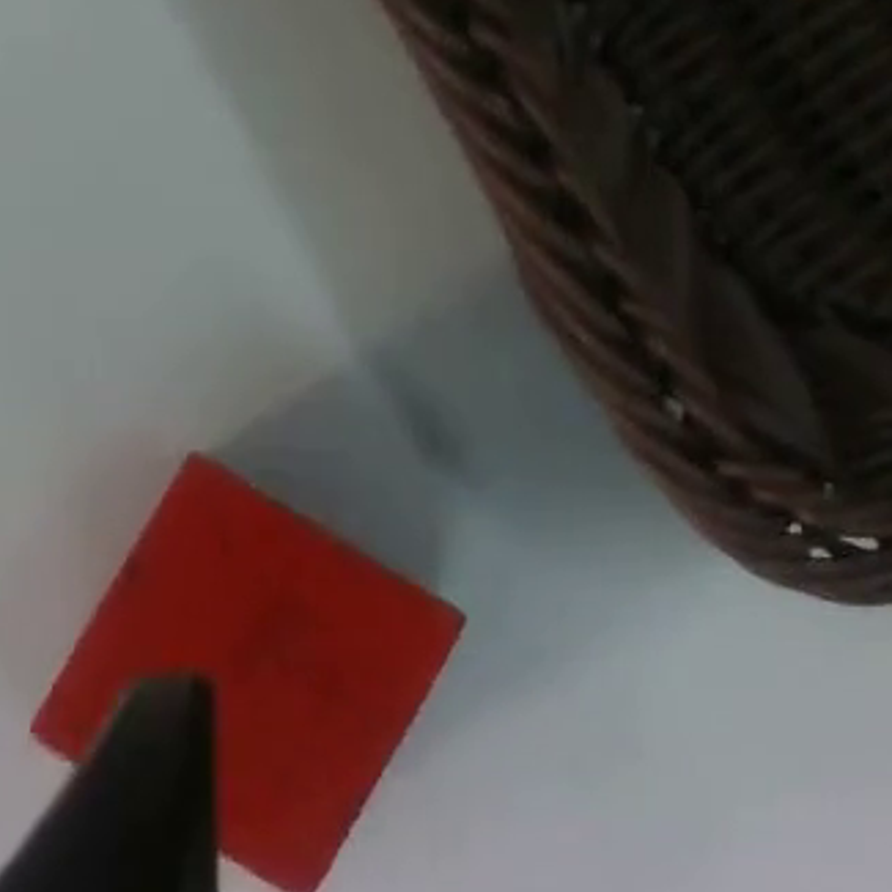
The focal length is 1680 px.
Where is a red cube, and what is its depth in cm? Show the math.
Position in the image: (319, 649)
Edges: (107, 590), (386, 760)
Size in the image = √((386 − 107)² + (760 − 590)²) = 327 px
True size ≈ 4.8 cm
Distance = focal length × true size / size in the image = 1680 × 4.8 / 327 = 24.7 cm
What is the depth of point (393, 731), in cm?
25.0
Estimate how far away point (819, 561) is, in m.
0.240
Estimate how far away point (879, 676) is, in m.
0.298
